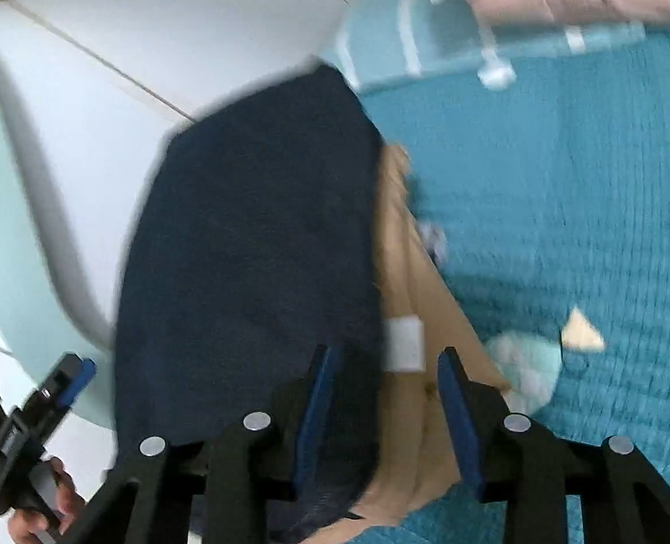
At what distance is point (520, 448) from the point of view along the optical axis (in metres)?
0.06

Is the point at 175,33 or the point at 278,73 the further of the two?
the point at 278,73

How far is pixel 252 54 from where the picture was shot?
0.47 meters

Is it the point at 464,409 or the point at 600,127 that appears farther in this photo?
the point at 600,127

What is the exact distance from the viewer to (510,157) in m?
0.31

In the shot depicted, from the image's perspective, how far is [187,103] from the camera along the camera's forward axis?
42.5 cm

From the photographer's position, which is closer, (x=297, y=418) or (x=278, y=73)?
(x=297, y=418)

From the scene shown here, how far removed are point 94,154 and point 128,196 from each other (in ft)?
0.25

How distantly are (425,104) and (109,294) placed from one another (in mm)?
491

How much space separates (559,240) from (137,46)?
55.5cm

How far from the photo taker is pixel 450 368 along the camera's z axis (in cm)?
9.8

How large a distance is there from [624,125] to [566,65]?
0.379 ft

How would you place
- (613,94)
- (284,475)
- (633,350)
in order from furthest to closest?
(613,94) → (633,350) → (284,475)

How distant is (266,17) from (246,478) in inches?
24.03

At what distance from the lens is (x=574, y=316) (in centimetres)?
22.1

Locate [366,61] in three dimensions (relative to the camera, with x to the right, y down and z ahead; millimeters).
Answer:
(39, -315, 464)

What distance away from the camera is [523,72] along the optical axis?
329 millimetres

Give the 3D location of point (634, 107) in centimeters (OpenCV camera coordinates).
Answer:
(27.7, -15.9, 21.9)

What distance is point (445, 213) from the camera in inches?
13.75

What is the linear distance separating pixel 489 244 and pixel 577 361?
5.29 inches

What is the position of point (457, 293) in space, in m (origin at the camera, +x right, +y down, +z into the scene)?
(0.110, 0.020, 0.305)

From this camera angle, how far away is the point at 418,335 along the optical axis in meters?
0.18

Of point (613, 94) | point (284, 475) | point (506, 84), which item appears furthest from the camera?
point (506, 84)
